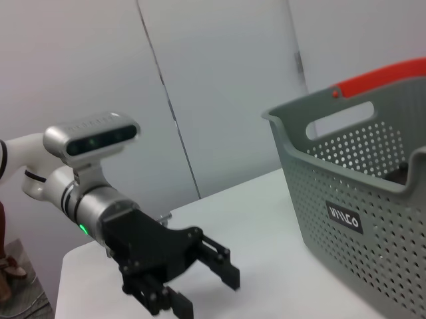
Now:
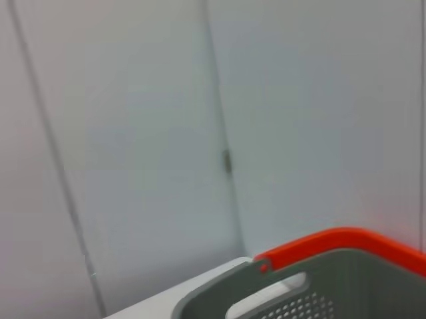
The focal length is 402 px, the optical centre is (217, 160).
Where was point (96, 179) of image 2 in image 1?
[190, 84]
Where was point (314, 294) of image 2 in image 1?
[382, 123]
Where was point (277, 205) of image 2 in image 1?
hidden
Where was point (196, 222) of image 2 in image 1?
hidden
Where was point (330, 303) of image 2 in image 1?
[398, 132]
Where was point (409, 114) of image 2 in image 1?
out of view
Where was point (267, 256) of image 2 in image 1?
[338, 85]
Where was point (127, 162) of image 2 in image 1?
[214, 69]
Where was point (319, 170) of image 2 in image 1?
[383, 29]
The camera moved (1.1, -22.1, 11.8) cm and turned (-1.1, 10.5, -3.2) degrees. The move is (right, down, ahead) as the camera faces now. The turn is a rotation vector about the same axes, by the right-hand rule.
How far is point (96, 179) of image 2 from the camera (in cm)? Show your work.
Same point in image 1: (190, 84)
Lens distortion: small
With the camera's turn undone = (190, 84) rotated by (1.1, -10.5, 3.2) degrees = (119, 70)
Disparity in y = 70 - 179 = -109 px
Pixels from centre = 70 - 160 = -90 px
Depth = (focal length * move down - pixels from centre * move ahead) / disparity = (402 * (-22.1) - (-90) * 11.8) / (-109) = (-8884.2 - (-1062)) / (-109) = -7822.2 / (-109) = 71.8 cm
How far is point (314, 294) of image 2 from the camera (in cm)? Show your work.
Same point in image 1: (382, 123)
Lens distortion: small
With the camera's turn undone = (382, 123) rotated by (1.1, -10.5, 3.2) degrees = (303, 124)
Disparity in y = 124 - 294 = -170 px
Pixels from centre = 124 - 160 = -36 px
Depth = (focal length * move down - pixels from centre * move ahead) / disparity = (402 * (-22.1) - (-36) * 11.8) / (-170) = (-8884.2 - (-424.8)) / (-170) = -8459.4 / (-170) = 49.8 cm
